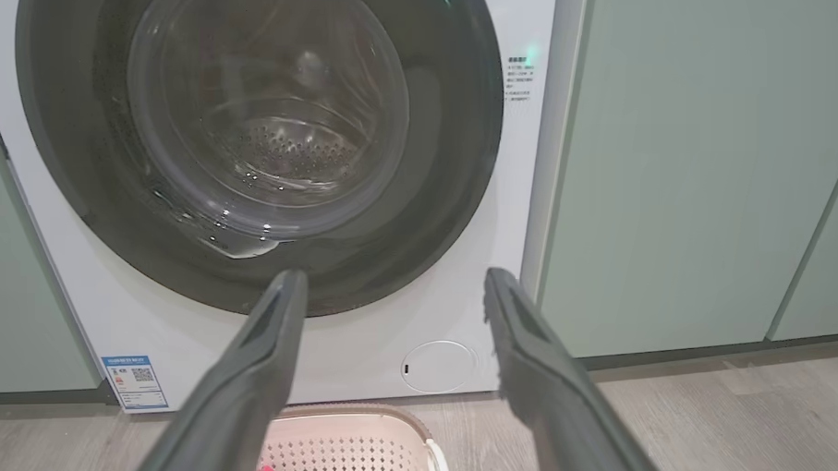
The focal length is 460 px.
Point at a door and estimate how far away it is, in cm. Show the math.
Location: (458, 95)
Opposite edges: (26, 112), (502, 112)
Apparent span = 502 − 26 = 476 px
Real span ≈ 47.6 cm
Distance from the camera = focal length × real span / apparent span = 460 × 47.6 / 476 = 46.0 cm
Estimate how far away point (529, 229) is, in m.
0.618
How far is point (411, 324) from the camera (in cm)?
65.0
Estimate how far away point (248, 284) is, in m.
0.557
